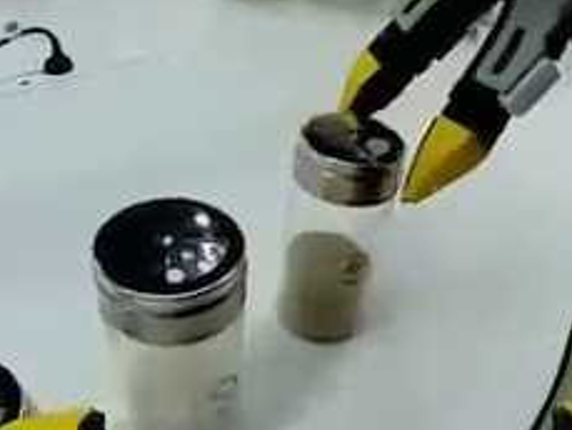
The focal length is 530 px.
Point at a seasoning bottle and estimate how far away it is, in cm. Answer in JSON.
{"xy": [348, 158], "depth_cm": 25.1}
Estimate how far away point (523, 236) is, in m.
0.422
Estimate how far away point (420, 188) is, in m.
0.251
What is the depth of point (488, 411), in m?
0.267
